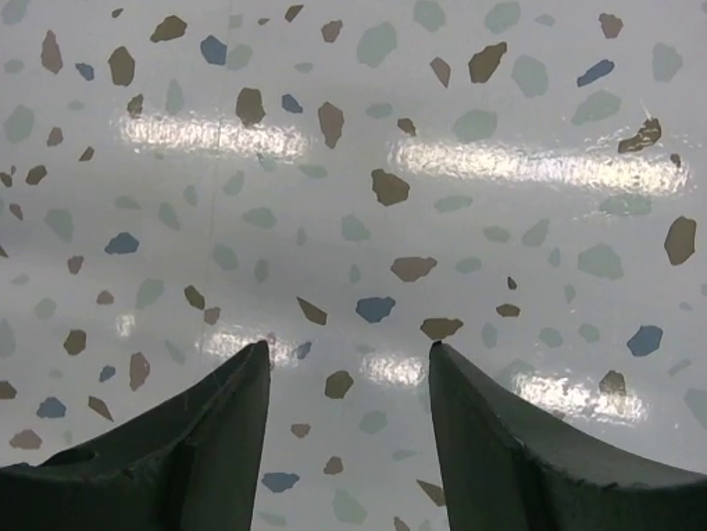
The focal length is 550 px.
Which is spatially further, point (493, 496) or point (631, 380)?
point (631, 380)

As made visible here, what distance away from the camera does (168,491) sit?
0.070 m

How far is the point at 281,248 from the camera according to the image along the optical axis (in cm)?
26.7

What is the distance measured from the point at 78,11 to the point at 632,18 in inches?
10.27

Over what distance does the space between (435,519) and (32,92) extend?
0.299 metres

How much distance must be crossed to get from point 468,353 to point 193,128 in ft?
0.563

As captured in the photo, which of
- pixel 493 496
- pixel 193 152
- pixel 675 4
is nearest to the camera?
pixel 493 496

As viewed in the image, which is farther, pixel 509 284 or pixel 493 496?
pixel 509 284

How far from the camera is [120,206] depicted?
0.281 meters

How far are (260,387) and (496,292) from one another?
14.6 centimetres

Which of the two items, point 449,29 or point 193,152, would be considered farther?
point 193,152

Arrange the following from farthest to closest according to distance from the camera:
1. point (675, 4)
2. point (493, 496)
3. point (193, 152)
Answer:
point (193, 152), point (675, 4), point (493, 496)

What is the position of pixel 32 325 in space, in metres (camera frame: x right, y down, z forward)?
(-0.176, 0.033, 0.295)

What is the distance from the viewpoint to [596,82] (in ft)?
0.776

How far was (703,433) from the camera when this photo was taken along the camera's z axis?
0.236 meters

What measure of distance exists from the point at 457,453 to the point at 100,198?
24.0 centimetres

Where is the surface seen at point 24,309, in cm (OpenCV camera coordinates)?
(-18.0, 2.4, 29.6)

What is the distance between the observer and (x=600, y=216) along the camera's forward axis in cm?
23.9

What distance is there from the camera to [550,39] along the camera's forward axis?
0.239m

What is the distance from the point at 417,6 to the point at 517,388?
17.9 cm

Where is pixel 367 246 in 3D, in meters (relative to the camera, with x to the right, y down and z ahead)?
(0.006, -0.009, 0.259)

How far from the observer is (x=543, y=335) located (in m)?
0.247

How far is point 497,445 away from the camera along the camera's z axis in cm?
8.1
